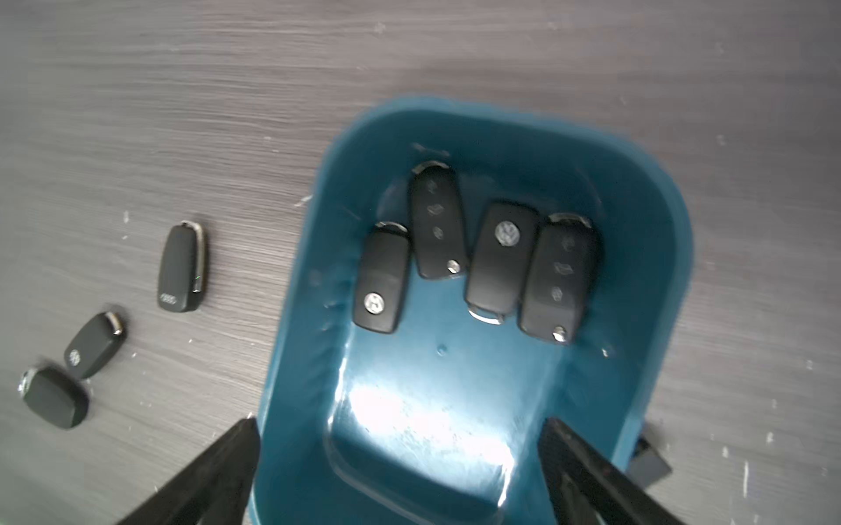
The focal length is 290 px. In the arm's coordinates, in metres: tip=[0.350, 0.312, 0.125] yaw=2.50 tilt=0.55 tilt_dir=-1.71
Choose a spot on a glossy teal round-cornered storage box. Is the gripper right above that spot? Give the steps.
Glossy teal round-cornered storage box: at (401, 421)
Going straight down, the gripper lands at: (455, 348)
Offset right in the picture ≈ -0.037 m
Offset up in the picture ≈ -0.051 m
Picture right, in the arm's axes = (cos(yaw), sin(yaw)) = (cos(2.50), sin(2.50)) = (-0.801, 0.598)
Picture up, in the arm's axes = (-sin(yaw), cos(yaw)) = (-0.598, -0.801)
Move = offset right × picture right + offset up × picture up = -0.037 × (-0.801, 0.598) + (-0.051) × (-0.598, -0.801) = (0.060, 0.019) m
New position = tip + move = (0.350, 0.312) + (0.060, 0.019) = (0.410, 0.331) m
Length of the move = √(0.060² + 0.019²) = 0.063 m
Lined up (within 0.02 m)? 0.063 ≥ 0.02, so no
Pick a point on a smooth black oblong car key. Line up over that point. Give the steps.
Smooth black oblong car key: at (567, 248)
Going straight down, the gripper lands at: (455, 348)
Offset right in the picture ≈ 0.064 m
Offset up in the picture ≈ 0.060 m
Picture right, in the arm's axes = (cos(yaw), sin(yaw)) = (cos(2.50), sin(2.50)) = (-0.801, 0.598)
Picture up, in the arm's axes = (-sin(yaw), cos(yaw)) = (-0.598, -0.801)
Move = offset right × picture right + offset up × picture up = 0.064 × (-0.801, 0.598) + 0.060 × (-0.598, -0.801) = (-0.087, -0.010) m
New position = tip + move = (0.350, 0.312) + (-0.087, -0.010) = (0.263, 0.302) m
Length of the move = √((-0.087)² + (-0.010)²) = 0.088 m
Lined up before moving (within 0.02 m)? 0.088 ≥ 0.02, so no
